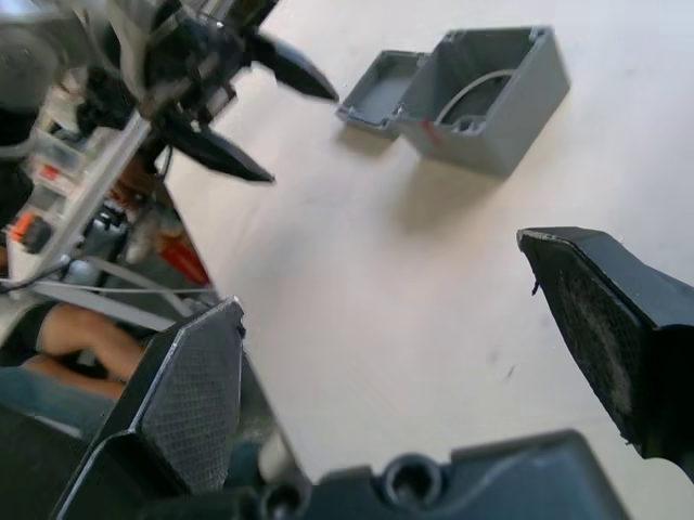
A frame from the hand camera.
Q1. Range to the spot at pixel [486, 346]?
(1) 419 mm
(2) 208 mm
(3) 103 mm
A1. (2)

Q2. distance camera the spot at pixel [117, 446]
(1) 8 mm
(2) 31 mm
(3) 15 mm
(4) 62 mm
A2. (4)

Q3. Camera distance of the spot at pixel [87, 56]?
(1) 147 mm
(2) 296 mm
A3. (2)

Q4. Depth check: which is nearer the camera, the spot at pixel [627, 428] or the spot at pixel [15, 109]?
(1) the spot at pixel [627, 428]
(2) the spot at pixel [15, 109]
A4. (1)

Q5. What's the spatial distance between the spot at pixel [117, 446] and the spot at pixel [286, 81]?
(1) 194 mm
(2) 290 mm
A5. (2)

